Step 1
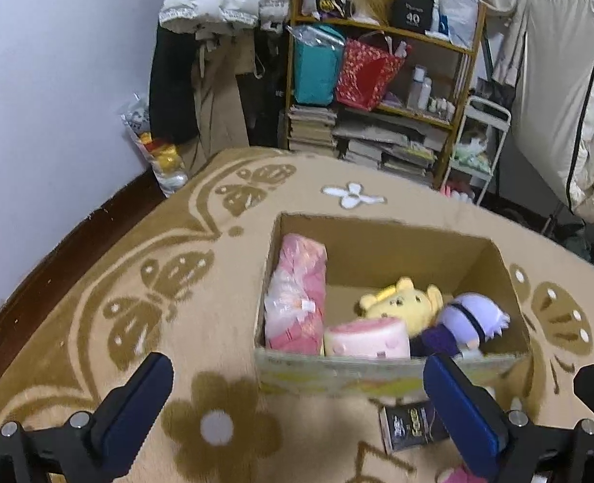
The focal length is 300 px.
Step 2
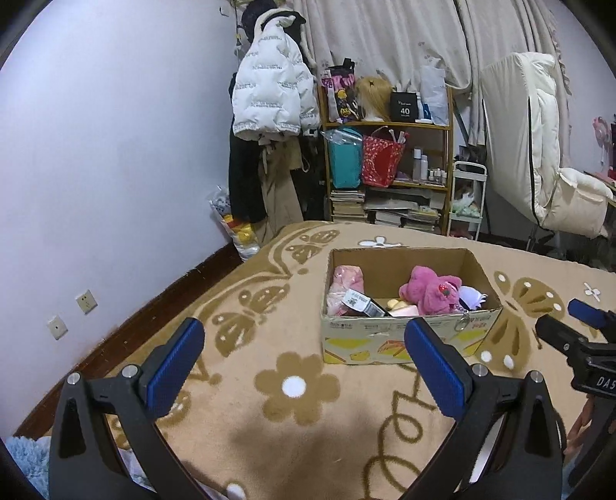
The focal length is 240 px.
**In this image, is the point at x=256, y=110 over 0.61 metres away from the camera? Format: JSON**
{"estimate": true}

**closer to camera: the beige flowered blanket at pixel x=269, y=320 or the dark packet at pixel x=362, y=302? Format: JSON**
{"estimate": "dark packet"}

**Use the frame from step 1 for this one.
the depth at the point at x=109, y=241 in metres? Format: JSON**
{"estimate_m": 1.121}

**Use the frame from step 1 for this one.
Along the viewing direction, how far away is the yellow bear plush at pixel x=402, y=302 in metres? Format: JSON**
{"estimate_m": 0.300}

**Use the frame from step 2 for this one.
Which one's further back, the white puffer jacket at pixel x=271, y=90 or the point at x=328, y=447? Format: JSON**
{"estimate": "white puffer jacket at pixel x=271, y=90"}

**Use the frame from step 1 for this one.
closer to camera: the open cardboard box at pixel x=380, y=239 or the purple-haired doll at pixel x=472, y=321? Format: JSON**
{"estimate": "purple-haired doll"}

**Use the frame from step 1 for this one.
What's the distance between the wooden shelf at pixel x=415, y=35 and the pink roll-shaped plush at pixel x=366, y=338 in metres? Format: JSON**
{"estimate_m": 1.077}

